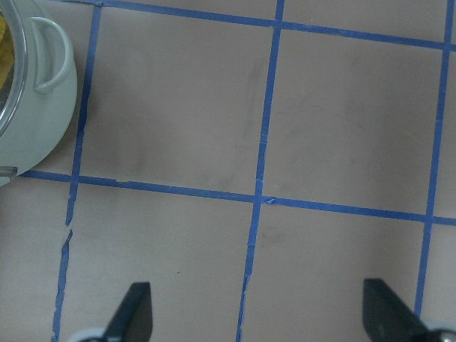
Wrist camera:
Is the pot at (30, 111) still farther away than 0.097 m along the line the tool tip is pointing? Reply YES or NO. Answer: YES
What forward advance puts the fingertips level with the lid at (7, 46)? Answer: 0.266 m
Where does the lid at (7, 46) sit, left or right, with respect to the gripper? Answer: left
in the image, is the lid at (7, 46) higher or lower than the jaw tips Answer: higher
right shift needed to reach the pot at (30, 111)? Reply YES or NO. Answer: NO
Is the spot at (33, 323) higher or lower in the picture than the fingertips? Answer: lower
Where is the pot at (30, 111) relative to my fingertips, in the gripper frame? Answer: left by 0.213 m, then up by 0.089 m, then forward by 0.195 m
